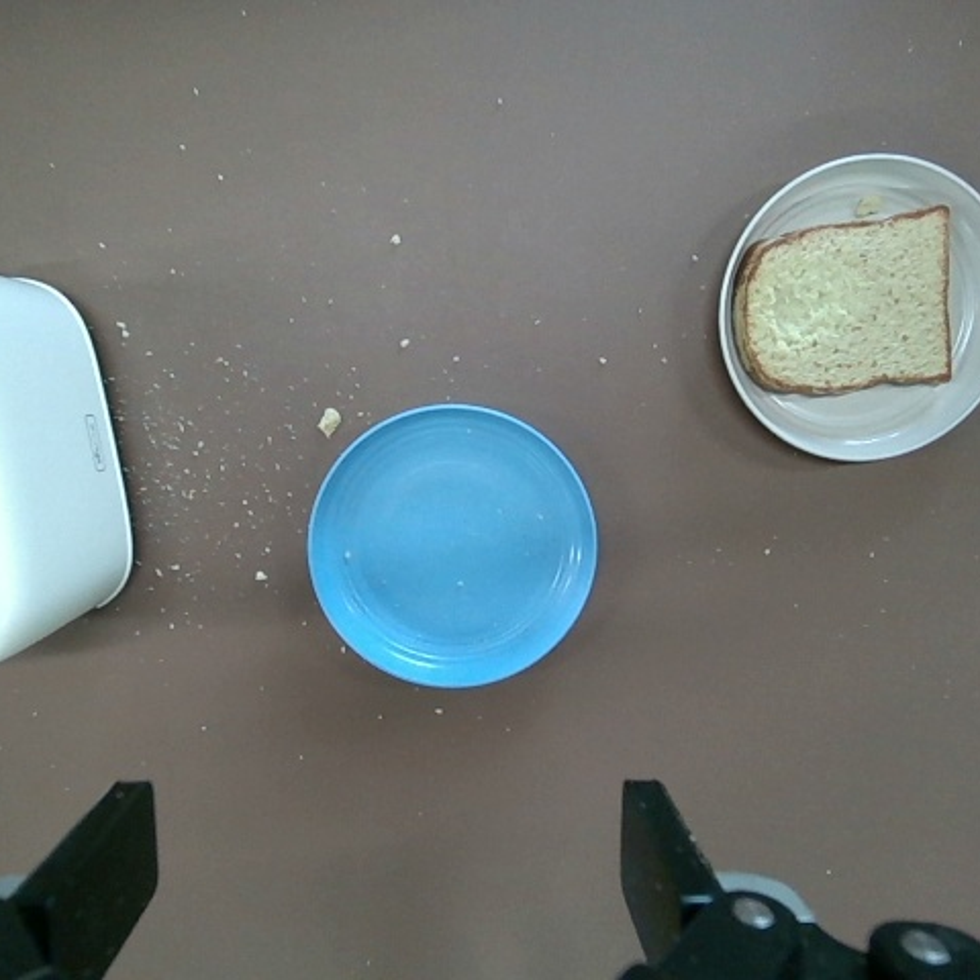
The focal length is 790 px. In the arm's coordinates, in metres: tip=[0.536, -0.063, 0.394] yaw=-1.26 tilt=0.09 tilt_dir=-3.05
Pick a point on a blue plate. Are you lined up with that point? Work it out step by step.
Blue plate: pixel (454, 544)
Going straight down, the gripper lands at: (438, 489)
Gap right in the picture ≈ 0.011 m
Gap up in the picture ≈ -0.039 m
Picture right, in the arm's axes = (cos(yaw), sin(yaw)) = (cos(-1.26), sin(-1.26)) = (0.306, -0.952)
Picture up, in the arm's axes = (-sin(yaw), cos(yaw)) = (0.952, 0.306)
Move = gap right × picture right + gap up × picture up = 0.011 × (0.306, -0.952) + (-0.039) × (0.952, 0.306) = (-0.034, -0.022) m
Goal = tip + move = (0.536, -0.063) + (-0.034, -0.022) = (0.502, -0.085) m
Distance to move = √((-0.034)² + (-0.022)²) = 0.040 m
Lined up (within 0.02 m)? 0.040 ≥ 0.02, so no
